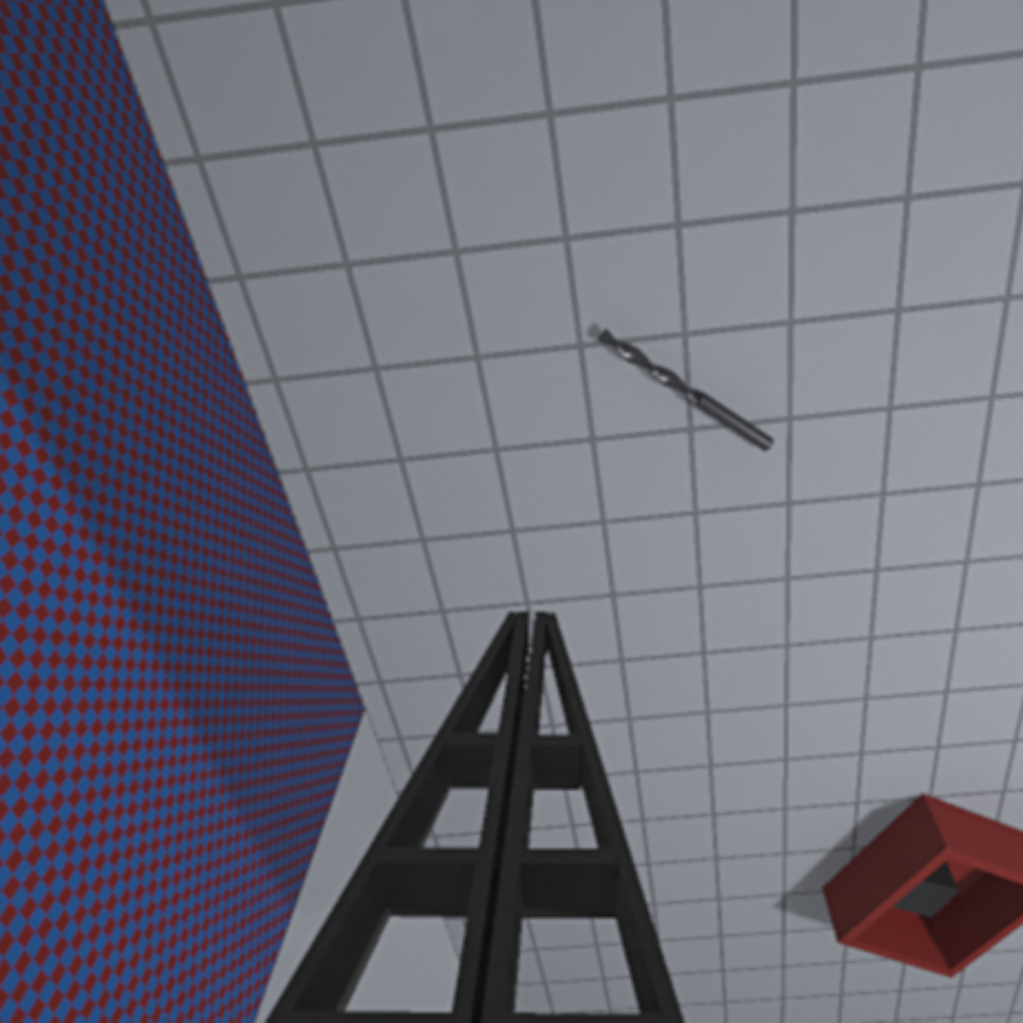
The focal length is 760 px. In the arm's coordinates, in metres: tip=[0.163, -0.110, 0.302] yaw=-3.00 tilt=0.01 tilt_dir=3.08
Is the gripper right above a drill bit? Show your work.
Drill bit: pixel (691, 393)
Going straight down, the gripper lands at: (571, 268)
Error right in the picture ≈ 0.056 m
Error up in the picture ≈ -0.054 m
Picture right, in the arm's axes = (cos(yaw), sin(yaw)) = (cos(-3.00), sin(-3.00)) = (-0.990, -0.141)
Picture up, in the arm's axes = (-sin(yaw), cos(yaw)) = (0.141, -0.990)
Move = error right × picture right + error up × picture up = 0.056 × (-0.990, -0.141) + (-0.054) × (0.141, -0.990) = (-0.063, 0.046) m
Target = tip + move = (0.163, -0.110) + (-0.063, 0.046) = (0.100, -0.064) m
Length of the move = √((-0.063)² + 0.046²) = 0.078 m
Lined up (within 0.02 m)? 0.078 ≥ 0.02, so no
